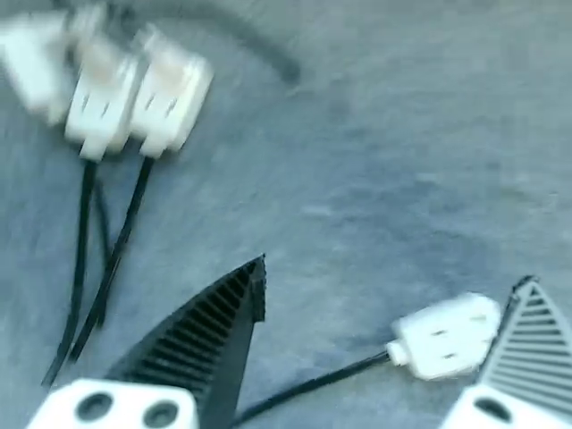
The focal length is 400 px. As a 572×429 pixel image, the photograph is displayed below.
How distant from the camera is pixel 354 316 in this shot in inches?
8.89

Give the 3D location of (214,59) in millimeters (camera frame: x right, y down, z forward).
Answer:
(-46, -105, 269)

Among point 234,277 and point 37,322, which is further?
point 37,322

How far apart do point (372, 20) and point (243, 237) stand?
0.159m

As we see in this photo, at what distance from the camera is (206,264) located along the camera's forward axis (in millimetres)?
246

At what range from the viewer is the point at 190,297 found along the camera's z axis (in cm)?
24.5

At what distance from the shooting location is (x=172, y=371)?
0.086m

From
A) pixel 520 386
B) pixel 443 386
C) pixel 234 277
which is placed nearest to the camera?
pixel 520 386

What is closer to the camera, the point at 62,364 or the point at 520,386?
the point at 520,386

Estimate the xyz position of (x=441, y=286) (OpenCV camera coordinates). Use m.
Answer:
(0.086, 0.038, 0.222)

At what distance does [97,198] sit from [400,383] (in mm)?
215

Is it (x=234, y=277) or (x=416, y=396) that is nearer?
(x=234, y=277)

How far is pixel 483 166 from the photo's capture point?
23.0 centimetres

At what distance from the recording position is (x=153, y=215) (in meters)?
0.257

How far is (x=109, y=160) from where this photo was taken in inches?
10.59

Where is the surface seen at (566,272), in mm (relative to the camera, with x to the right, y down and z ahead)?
(150, 29, 215)

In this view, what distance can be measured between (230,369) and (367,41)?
0.733 ft

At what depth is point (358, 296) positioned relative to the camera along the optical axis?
0.747 ft

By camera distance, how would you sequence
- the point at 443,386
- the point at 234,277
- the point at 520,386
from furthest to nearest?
the point at 443,386, the point at 234,277, the point at 520,386

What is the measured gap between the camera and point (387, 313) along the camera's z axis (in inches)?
8.79

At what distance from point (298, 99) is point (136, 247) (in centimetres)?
13.8

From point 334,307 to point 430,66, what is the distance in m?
0.155

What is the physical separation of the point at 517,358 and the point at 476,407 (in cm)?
1.9
